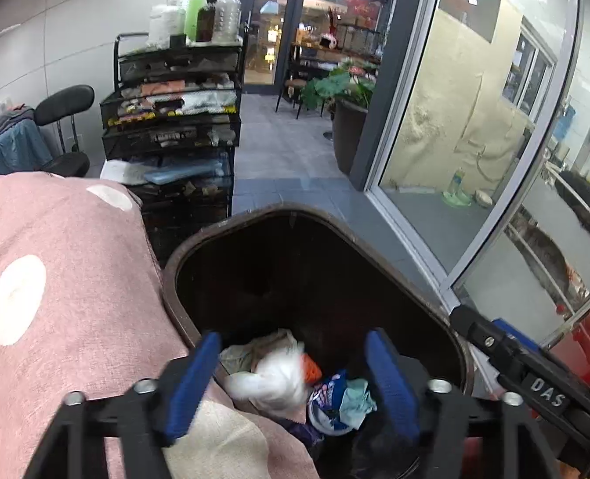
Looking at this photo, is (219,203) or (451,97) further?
(451,97)

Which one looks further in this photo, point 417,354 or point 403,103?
point 403,103

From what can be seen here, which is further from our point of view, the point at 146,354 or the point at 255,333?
the point at 255,333

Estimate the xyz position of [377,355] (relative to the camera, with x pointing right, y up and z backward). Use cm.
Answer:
(3.3, -4.5, -9.5)

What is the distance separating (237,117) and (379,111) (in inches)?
42.11

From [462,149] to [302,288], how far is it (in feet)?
5.948

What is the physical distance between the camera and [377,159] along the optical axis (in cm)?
149.8

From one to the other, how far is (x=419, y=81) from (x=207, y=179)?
1236 millimetres

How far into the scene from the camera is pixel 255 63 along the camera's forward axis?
348.1cm

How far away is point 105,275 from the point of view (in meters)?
0.160

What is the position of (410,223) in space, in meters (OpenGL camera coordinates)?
(0.622, 0.096, -1.359)

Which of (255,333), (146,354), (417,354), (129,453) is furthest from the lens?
(255,333)

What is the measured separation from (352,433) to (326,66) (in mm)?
3877

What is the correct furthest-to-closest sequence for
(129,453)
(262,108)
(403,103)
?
(262,108) > (403,103) > (129,453)

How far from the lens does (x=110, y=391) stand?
0.097 m

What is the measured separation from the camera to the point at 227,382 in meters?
0.169

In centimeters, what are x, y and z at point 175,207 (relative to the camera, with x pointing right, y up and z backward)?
(-31.4, 9.0, -66.1)

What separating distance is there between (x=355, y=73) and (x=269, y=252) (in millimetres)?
2168

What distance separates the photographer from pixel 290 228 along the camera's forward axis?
33.3 centimetres

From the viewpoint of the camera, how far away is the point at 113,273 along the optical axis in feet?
0.551

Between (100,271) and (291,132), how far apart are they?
8.924 ft

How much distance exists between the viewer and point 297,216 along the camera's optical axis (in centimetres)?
32.5

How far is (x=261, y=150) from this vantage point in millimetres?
2183
